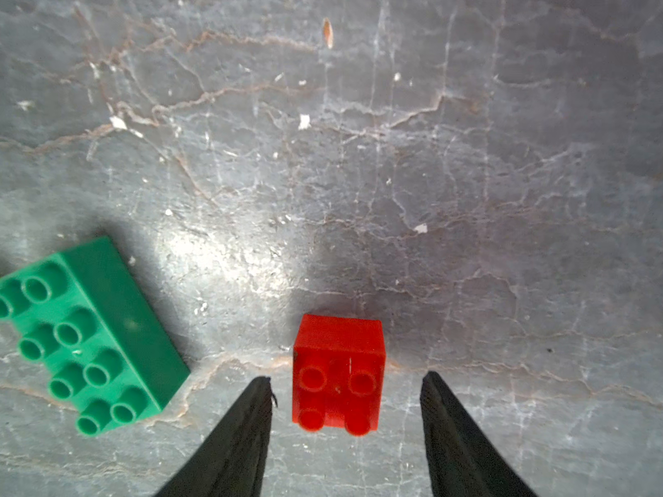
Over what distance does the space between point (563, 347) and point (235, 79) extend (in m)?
0.152

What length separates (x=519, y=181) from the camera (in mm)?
91

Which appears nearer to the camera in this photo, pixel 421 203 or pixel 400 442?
pixel 421 203

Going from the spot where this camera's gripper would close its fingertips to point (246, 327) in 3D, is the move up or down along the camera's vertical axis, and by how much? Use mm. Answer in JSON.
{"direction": "up", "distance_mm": 18}

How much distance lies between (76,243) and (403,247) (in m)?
0.126

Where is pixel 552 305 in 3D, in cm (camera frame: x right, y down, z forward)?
(8.4, 2.0, 10.3)

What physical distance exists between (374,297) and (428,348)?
0.101ft

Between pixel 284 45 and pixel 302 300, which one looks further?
pixel 302 300

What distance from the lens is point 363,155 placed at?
9.4 centimetres

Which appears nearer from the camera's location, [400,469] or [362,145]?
[362,145]

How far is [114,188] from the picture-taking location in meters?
0.105

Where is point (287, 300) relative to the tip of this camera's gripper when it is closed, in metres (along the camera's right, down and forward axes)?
(-0.022, -0.029, 0.015)

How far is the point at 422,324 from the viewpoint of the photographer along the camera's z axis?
11.0 centimetres

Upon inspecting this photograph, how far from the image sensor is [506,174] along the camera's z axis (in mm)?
91

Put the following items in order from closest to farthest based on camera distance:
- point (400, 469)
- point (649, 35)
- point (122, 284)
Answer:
point (649, 35)
point (122, 284)
point (400, 469)

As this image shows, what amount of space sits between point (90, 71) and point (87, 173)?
3.2cm

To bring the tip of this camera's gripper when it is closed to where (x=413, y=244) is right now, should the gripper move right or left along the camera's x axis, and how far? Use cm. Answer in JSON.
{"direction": "right", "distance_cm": 2.5}

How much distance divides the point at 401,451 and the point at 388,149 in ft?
0.406

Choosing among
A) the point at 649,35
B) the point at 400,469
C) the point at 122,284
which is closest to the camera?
the point at 649,35

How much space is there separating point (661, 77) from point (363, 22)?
0.093 meters

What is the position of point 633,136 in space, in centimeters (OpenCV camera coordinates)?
(9.8, -3.4, 8.4)

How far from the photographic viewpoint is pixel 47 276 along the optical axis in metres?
0.093

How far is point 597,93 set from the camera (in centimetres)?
8.2

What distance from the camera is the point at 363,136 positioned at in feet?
0.301

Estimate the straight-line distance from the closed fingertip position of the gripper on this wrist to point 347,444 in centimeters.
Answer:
4.9

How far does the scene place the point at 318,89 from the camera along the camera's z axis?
0.292 feet

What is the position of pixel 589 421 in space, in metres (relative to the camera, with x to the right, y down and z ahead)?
(0.111, 0.069, 0.116)
